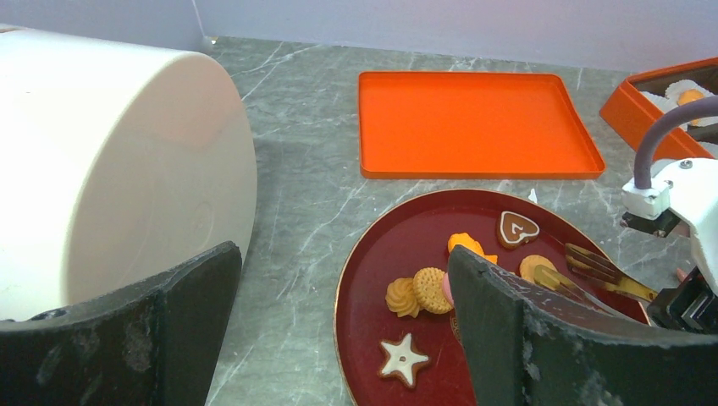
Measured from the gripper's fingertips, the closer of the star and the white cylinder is the white cylinder.
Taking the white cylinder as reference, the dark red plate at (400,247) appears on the right side in the photo.
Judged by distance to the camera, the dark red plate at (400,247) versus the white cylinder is farther.
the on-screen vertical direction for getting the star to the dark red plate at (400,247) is up
